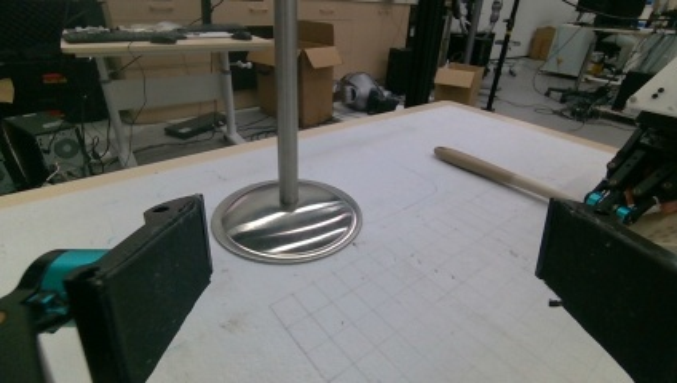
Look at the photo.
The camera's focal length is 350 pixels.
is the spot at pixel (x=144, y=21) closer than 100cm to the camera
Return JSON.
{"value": false}

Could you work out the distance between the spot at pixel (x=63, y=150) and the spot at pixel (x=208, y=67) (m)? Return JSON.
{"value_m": 1.083}

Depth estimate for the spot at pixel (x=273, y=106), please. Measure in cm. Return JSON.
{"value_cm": 253.1}

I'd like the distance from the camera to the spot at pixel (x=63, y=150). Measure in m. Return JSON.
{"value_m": 1.396}

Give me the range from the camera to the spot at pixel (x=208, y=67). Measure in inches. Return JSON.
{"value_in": 87.7}

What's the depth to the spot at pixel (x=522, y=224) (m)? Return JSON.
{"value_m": 0.364}

